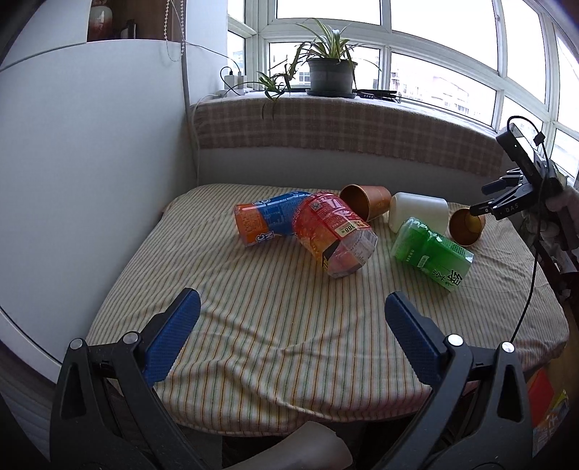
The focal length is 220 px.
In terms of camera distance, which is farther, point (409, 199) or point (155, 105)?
point (155, 105)

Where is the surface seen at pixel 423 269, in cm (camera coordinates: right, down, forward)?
(18.5, 5.5, 26.7)

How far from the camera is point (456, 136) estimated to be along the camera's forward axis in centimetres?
43.8

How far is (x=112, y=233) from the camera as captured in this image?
12.75 inches

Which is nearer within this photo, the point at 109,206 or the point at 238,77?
the point at 109,206

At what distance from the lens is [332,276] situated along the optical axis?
0.893 feet

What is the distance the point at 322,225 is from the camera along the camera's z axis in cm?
26.4

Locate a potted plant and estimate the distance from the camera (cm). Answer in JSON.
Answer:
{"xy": [331, 72], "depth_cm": 48.9}

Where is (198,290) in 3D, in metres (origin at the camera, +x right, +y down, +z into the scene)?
(-0.119, 0.079, 0.266)

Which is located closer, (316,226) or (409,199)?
(316,226)

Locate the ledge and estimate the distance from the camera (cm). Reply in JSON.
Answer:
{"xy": [344, 123], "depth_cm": 48.7}

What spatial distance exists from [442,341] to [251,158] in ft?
1.908

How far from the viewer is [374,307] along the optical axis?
24.7cm

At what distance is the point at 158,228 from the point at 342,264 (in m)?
0.340

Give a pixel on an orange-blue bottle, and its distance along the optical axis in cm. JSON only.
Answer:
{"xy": [264, 219], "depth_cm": 30.9}

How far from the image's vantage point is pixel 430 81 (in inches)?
35.90

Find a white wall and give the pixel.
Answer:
[91, 145]

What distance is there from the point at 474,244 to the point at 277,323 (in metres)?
0.399

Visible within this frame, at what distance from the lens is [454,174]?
498 mm

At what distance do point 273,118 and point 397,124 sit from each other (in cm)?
30.8

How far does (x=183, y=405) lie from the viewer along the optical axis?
0.149m
